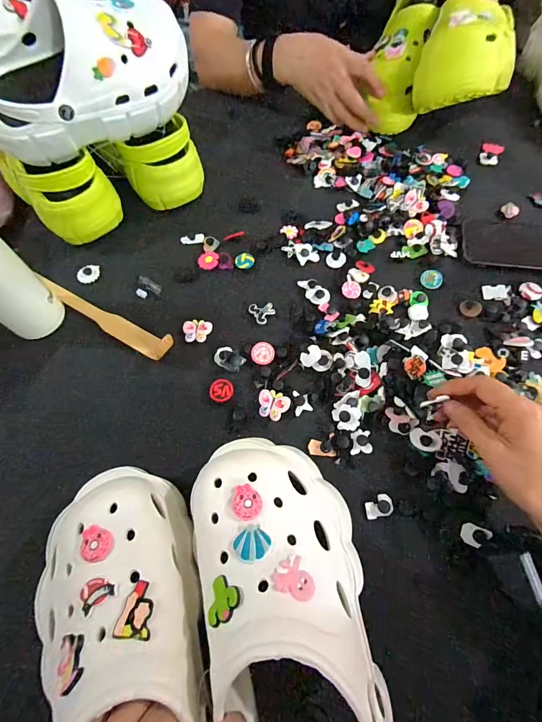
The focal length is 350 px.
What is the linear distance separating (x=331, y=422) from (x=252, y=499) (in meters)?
0.141

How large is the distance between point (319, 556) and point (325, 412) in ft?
0.502

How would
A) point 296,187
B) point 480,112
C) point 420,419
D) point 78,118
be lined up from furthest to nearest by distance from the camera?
point 480,112 → point 296,187 → point 78,118 → point 420,419

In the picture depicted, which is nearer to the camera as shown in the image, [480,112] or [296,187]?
[296,187]

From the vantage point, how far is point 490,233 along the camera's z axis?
1.547 ft

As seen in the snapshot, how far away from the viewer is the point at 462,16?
1.533 ft

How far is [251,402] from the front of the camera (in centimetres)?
38.3

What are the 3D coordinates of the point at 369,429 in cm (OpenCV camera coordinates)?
(10.1, 7.1, 36.4)

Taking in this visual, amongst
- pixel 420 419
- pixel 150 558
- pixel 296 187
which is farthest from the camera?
pixel 296 187

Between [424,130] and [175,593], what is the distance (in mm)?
703

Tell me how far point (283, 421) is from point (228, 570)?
6.30 inches

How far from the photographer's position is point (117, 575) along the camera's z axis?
0.242 m

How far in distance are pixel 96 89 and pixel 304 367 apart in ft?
1.243

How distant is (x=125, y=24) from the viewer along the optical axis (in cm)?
38.6

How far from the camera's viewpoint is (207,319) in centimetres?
43.1

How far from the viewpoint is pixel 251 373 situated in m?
0.399

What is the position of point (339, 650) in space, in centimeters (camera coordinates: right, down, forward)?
(4.2, 17.8, 21.6)

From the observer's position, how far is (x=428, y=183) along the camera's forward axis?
503 mm

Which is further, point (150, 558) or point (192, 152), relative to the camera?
point (192, 152)

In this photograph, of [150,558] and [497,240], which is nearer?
[150,558]

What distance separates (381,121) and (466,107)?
0.571 ft

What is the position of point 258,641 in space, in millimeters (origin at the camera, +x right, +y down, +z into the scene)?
(-7, 167, 208)

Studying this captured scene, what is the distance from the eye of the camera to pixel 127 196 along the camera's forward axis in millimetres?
523
